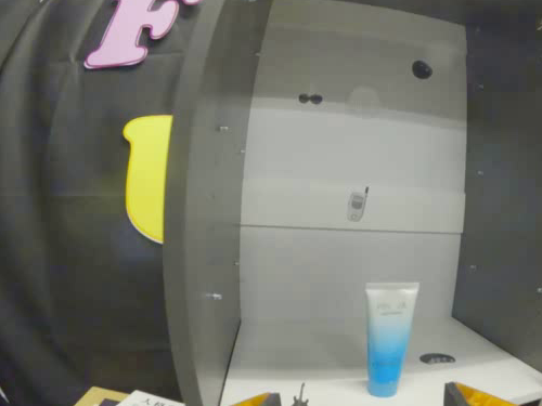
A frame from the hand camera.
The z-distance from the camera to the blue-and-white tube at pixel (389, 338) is 29cm.
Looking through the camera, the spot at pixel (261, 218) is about 53cm away.
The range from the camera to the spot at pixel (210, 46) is 22cm.
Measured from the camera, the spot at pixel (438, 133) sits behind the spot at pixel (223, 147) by 19cm.
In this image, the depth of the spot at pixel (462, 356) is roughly 35cm.
